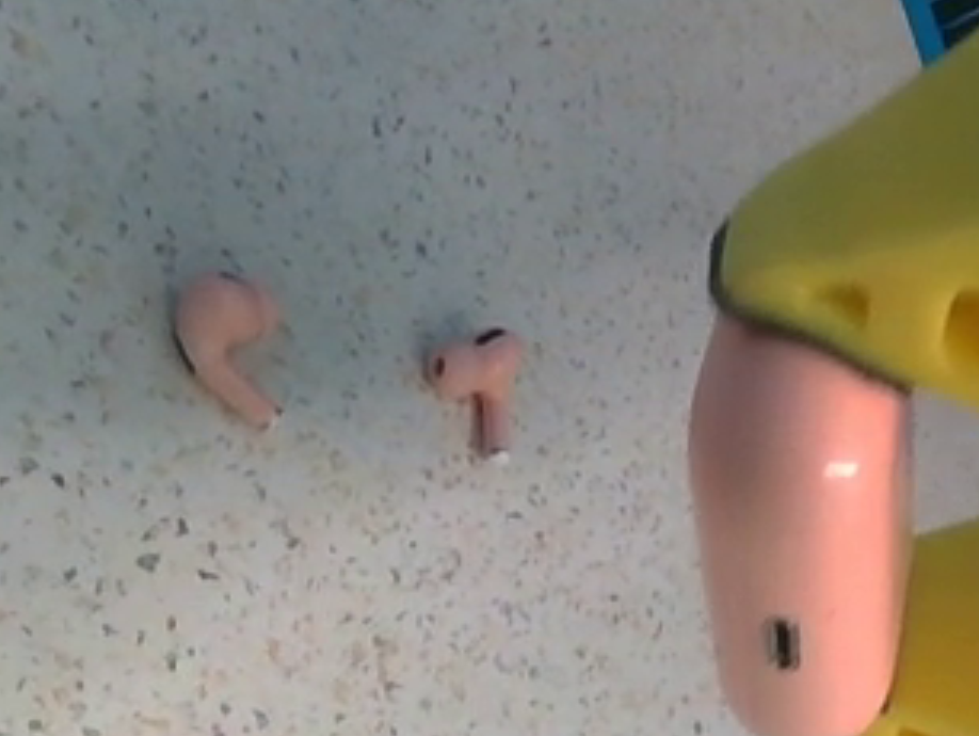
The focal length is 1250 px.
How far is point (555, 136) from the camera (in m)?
0.361
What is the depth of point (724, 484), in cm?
12.3
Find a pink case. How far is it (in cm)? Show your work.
Pixel: (798, 536)
Endpoints: (699, 532), (907, 538)
Size in pixels = √((907 - 699)² + (538 - 532)²) = 208 px
Real size ≈ 2.2 cm
Depth = focal length × real size / size in pixels = 1250 × 2.2 / 208 = 13.2 cm
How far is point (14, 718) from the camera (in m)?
0.198
